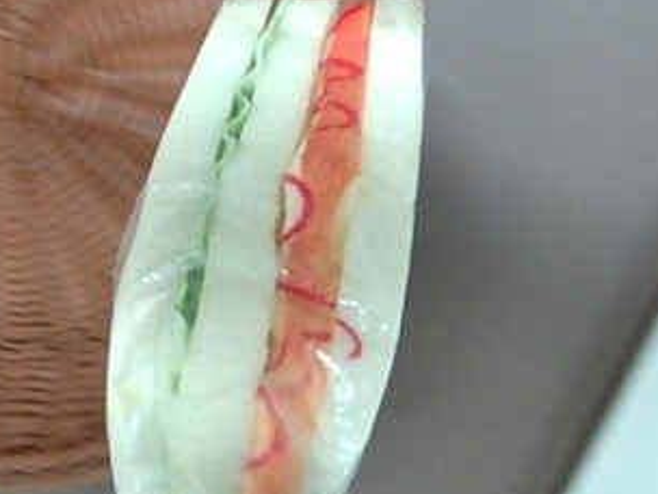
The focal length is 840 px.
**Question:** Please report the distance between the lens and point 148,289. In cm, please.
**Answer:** 14.1 centimetres

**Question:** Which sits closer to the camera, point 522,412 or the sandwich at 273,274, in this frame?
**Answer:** the sandwich at 273,274

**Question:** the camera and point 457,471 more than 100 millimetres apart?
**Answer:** yes

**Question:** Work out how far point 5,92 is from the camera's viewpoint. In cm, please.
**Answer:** 30.1 centimetres

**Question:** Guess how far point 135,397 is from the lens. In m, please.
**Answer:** 0.133 metres

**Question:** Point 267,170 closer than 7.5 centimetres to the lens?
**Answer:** no

